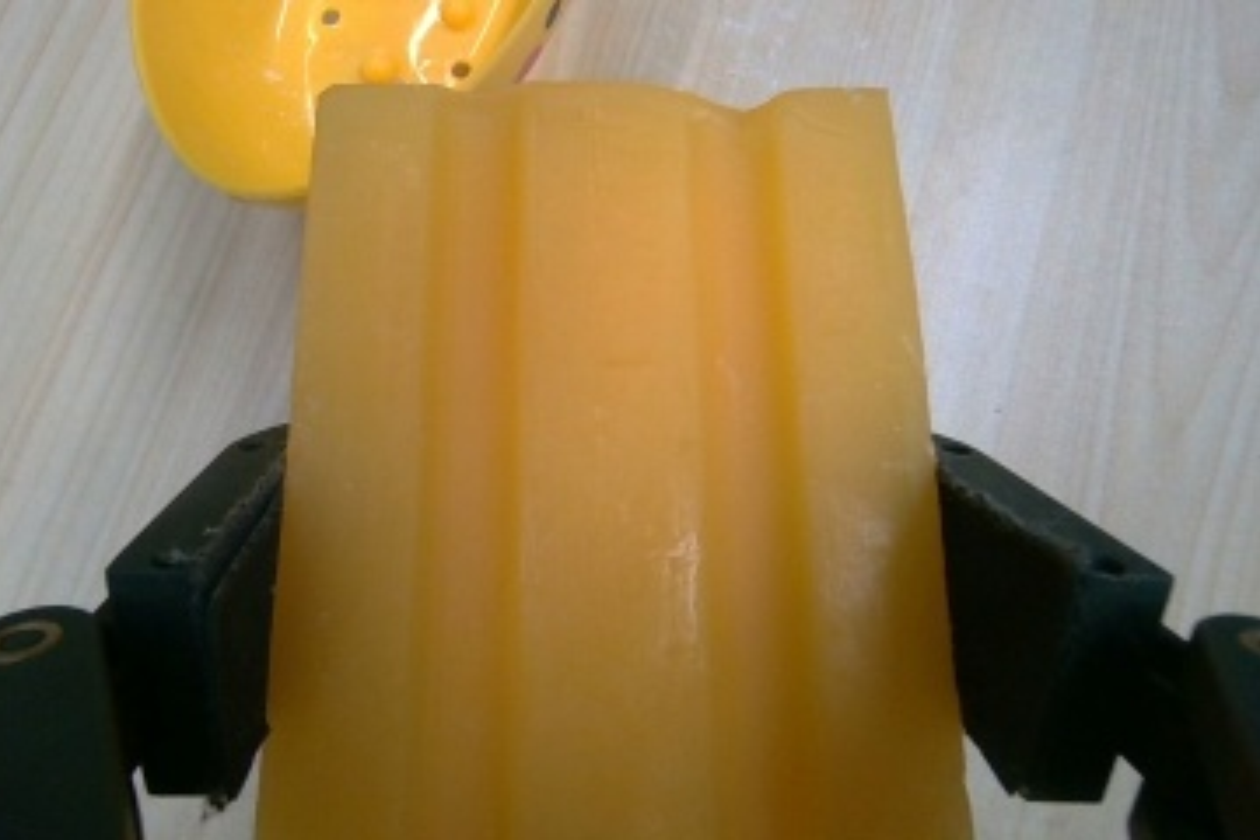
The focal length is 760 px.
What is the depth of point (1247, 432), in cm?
17.0
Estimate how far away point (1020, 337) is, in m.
0.174
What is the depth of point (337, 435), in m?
0.078
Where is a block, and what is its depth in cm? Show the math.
Position in the image: (607, 488)
Opposite edges: (288, 460), (932, 460)
Apparent span = 932 − 288 = 644 px
Physical span ≈ 6.6 cm
Distance = focal length × physical span ÷ apparent span = 760 × 6.6 ÷ 644 = 7.8 cm
